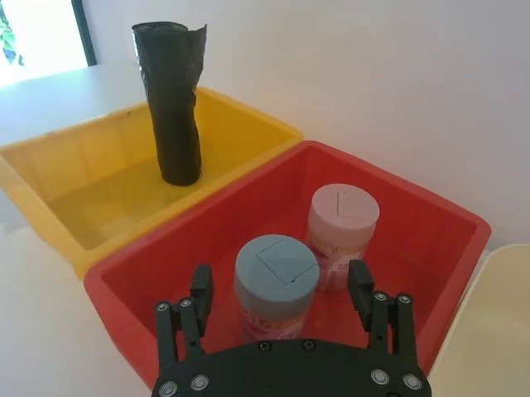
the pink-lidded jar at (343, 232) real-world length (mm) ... 84
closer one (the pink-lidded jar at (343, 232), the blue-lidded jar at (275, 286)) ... blue-lidded jar
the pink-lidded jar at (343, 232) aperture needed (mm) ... 43
